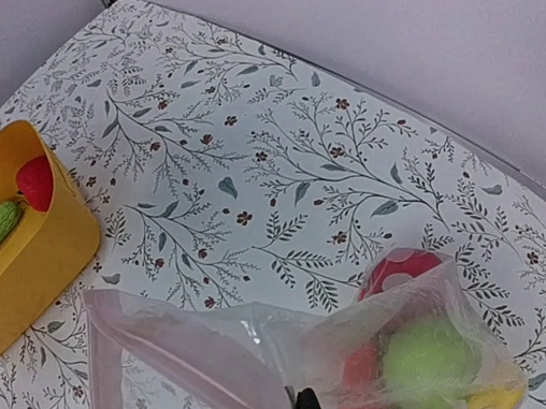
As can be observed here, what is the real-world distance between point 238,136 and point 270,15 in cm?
19.7

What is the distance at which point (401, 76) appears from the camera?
0.42 metres

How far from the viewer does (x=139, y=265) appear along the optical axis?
403 millimetres

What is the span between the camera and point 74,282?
408 mm

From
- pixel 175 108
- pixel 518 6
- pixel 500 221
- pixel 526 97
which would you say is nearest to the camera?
pixel 518 6

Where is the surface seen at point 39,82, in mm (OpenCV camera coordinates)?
(-477, -250, 615)

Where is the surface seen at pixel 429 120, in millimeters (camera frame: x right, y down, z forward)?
(204, -111, 442)

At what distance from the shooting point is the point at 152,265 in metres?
0.40

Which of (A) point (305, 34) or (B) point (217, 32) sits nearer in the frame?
(A) point (305, 34)

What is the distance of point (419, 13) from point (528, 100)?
0.485ft

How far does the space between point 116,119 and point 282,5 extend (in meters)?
0.29

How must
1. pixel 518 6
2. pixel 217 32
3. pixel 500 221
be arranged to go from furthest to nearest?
pixel 217 32 → pixel 500 221 → pixel 518 6

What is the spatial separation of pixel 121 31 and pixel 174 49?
0.17 meters

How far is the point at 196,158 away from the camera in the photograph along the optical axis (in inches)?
17.90

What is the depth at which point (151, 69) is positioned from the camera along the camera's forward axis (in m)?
0.55

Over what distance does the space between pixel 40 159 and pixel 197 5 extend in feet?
1.22

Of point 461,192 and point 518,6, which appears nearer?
point 518,6

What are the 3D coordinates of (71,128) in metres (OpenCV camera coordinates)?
(-0.329, -0.125, 0.529)

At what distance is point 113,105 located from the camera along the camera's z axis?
53.0cm

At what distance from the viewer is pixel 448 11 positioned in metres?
0.30

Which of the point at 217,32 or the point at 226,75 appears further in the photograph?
the point at 217,32

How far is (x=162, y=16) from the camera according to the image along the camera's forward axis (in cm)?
61.9

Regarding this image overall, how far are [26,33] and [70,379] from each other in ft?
2.31
